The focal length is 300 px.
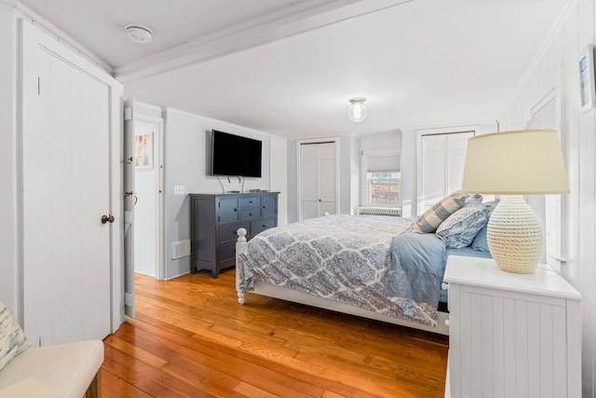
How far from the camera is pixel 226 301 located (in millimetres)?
3043

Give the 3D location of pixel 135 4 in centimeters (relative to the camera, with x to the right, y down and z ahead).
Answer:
(-94, -112, 170)

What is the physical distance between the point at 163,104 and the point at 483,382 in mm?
3986

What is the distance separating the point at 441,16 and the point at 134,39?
2.02 meters

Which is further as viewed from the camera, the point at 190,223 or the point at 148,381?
the point at 190,223

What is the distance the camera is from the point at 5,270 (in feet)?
4.86

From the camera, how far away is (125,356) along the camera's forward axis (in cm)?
204

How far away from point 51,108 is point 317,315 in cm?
249

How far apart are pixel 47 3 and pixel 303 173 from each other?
483 centimetres

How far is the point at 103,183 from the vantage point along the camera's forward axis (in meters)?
2.21

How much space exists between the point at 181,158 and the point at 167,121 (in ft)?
1.66

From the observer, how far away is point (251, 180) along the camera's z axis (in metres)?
5.27

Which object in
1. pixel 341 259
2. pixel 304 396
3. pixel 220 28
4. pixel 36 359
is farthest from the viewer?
pixel 341 259

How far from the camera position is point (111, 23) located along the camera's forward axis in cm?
191

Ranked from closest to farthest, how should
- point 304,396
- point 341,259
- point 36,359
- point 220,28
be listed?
point 36,359
point 304,396
point 220,28
point 341,259

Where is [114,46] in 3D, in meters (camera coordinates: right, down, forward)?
(-1.37, -1.14, 2.20)

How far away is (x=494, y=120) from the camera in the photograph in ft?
14.7

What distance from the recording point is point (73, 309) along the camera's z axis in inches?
76.3

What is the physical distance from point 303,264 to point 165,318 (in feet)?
4.41

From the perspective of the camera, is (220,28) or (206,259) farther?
(206,259)

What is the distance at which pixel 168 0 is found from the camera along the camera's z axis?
1.66 metres

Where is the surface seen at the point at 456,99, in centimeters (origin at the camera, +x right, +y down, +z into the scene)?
(188, -118, 351)

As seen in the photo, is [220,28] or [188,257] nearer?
[220,28]
